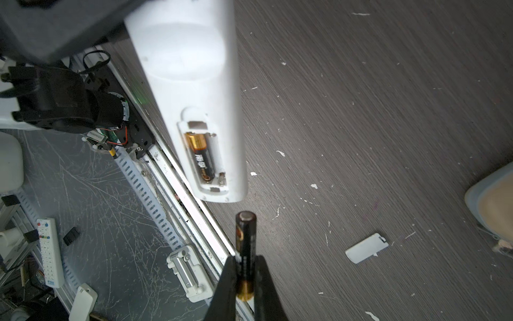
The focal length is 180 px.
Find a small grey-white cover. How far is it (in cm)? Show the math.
Location: (366, 248)
Endpoints: (349, 258), (384, 238)
Size in pixels = √((384 - 349)² + (258 - 238)²) = 40 px
Actual size ≈ 6.2 cm
Distance from the camera = focal length × actual size / size in pixels = 180 × 6.2 / 40 = 27.9 cm
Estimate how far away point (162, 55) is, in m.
0.081
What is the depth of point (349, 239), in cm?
29.9
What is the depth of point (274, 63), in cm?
29.2
